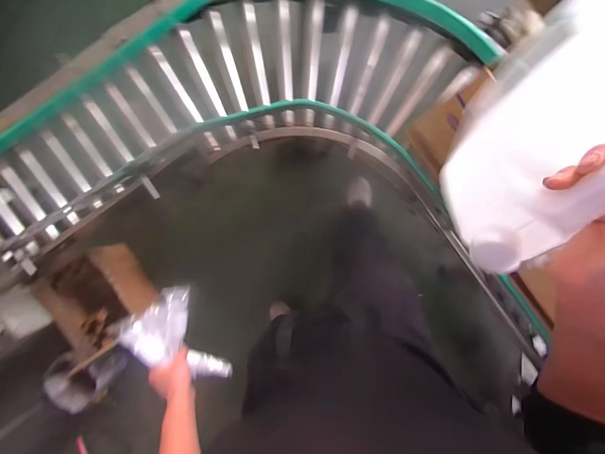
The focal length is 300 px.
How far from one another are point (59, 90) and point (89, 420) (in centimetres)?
138.9

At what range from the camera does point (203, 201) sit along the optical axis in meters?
1.415

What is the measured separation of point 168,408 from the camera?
54.3 centimetres

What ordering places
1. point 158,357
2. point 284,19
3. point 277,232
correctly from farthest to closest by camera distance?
point 277,232 → point 284,19 → point 158,357

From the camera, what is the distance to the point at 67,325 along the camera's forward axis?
3.878ft

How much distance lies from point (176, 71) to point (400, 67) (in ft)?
2.513

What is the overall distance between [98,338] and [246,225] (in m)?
0.772

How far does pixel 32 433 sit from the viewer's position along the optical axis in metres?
1.282

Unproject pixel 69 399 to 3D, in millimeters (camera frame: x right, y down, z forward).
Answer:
(-921, 682, 1165)

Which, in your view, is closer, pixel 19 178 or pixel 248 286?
pixel 19 178

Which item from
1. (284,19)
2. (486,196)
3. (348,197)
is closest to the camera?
(486,196)

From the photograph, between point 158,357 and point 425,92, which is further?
point 425,92

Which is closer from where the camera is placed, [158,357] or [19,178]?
[158,357]

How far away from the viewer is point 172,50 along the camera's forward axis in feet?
3.302

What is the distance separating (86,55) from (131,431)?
1652 mm

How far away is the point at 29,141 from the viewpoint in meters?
1.011

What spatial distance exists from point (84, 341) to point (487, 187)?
141.7cm

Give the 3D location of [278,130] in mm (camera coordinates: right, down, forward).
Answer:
(-87, -343, 1056)

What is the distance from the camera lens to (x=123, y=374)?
142.7 cm

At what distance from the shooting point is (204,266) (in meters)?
1.522

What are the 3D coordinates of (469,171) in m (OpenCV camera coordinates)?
(0.206, -0.068, 0.364)

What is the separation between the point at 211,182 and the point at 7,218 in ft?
2.491

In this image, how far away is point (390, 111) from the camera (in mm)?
1026
